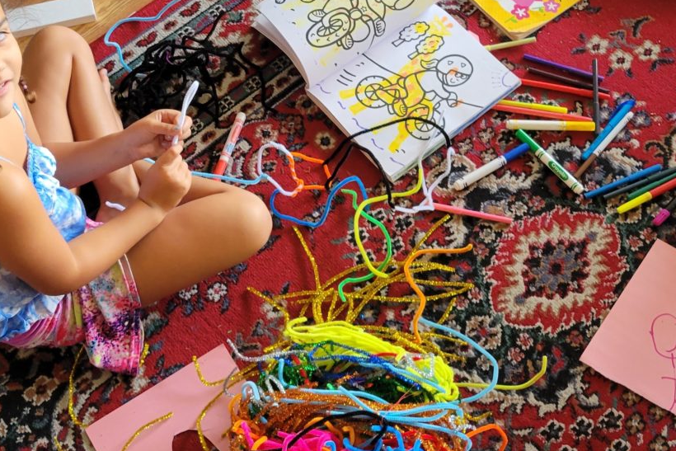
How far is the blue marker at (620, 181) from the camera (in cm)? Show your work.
Edges: (585, 198), (662, 165)
Actual size across the view ~ 12.4 cm
Size in the image = sqrt((662 - 585)**2 + (198 - 165)**2) = 84 px
Focal length ~ 840 px
Depth = focal length * actual size / size in the image = 840 * 12.4 / 84 = 124.0 cm
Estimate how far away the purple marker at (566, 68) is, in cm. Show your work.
Edges: (522, 59), (598, 73)
Actual size across the view ~ 12.2 cm
Size in the image = sqrt((598 - 522)**2 + (73 - 59)**2) = 77 px
Depth = focal length * actual size / size in the image = 840 * 12.2 / 77 = 133.1 cm
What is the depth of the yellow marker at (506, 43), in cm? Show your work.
Edges: (484, 49), (536, 39)
Actual size across the view ~ 8.4 cm
Size in the image = sqrt((536 - 484)**2 + (49 - 39)**2) = 53 px
Depth = focal length * actual size / size in the image = 840 * 8.4 / 53 = 133.1 cm
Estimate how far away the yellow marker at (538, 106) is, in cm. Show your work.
Edges: (500, 101), (568, 111)
Actual size across the view ~ 10.6 cm
Size in the image = sqrt((568 - 500)**2 + (111 - 101)**2) = 69 px
Depth = focal length * actual size / size in the image = 840 * 10.6 / 69 = 129.0 cm
